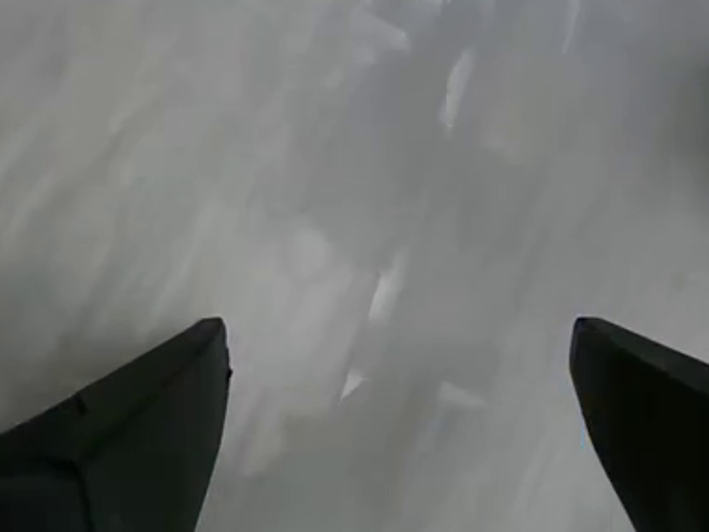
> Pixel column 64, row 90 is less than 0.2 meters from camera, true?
Yes
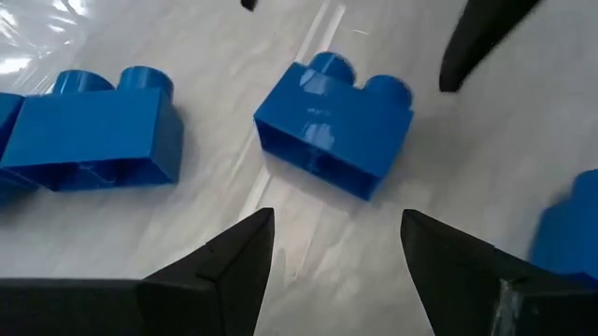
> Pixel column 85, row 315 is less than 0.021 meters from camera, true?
No
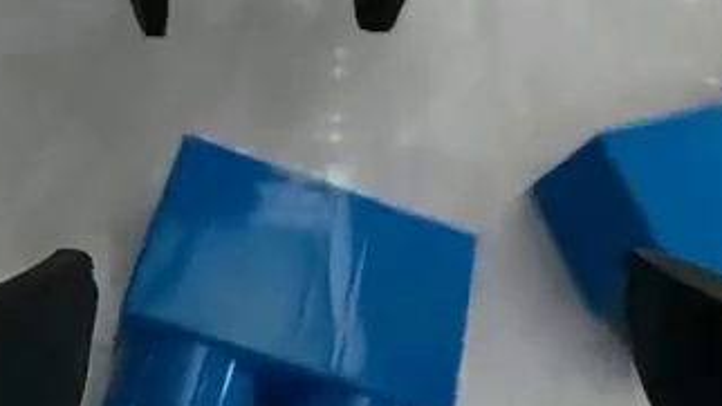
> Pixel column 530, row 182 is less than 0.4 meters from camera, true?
Yes
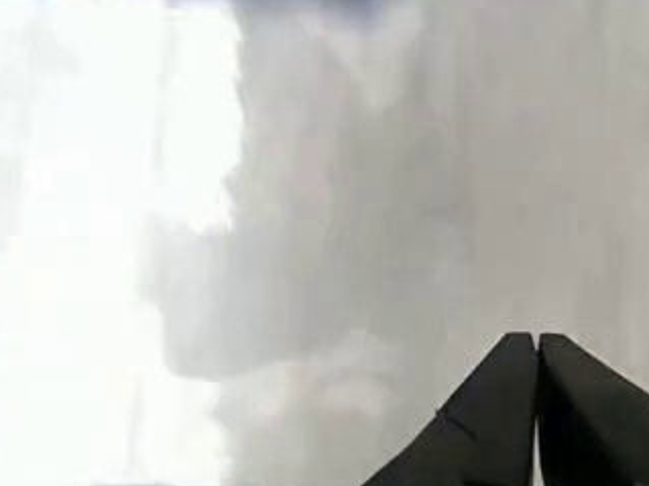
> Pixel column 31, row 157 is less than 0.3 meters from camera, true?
Yes
